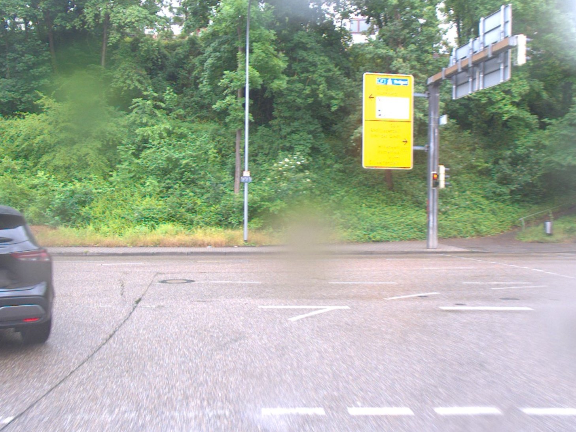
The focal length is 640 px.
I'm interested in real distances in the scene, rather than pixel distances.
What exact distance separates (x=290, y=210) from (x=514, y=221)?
1187 centimetres

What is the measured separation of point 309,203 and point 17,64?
71.2ft

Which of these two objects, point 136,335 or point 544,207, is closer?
point 136,335

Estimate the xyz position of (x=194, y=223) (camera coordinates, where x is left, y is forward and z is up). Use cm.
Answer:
(402, 2773, -29)

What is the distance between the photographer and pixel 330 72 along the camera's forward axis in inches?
1189

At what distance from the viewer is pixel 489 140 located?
35.3 meters

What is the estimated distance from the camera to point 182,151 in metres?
29.6

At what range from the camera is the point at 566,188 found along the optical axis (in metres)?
34.5

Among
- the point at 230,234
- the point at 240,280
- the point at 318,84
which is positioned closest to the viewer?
the point at 240,280

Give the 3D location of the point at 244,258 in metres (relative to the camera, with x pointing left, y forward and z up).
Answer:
(1.40, 20.62, -1.31)

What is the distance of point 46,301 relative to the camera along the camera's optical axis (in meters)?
6.63

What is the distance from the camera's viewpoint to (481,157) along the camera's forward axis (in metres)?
34.4

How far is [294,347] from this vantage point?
7258 mm

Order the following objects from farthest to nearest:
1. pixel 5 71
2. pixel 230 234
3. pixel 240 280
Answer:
pixel 5 71 > pixel 230 234 > pixel 240 280

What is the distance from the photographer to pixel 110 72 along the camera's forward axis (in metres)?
36.1

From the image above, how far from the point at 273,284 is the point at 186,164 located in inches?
646

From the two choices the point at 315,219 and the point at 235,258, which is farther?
the point at 315,219

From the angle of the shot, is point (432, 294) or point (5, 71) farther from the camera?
point (5, 71)

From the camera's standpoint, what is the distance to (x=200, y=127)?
34127 mm

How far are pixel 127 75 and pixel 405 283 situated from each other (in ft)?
87.8

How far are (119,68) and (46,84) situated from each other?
394 centimetres

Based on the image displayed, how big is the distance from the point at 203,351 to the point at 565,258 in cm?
1720

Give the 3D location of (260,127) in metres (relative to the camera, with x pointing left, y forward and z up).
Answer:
(1.43, 32.98, 4.34)
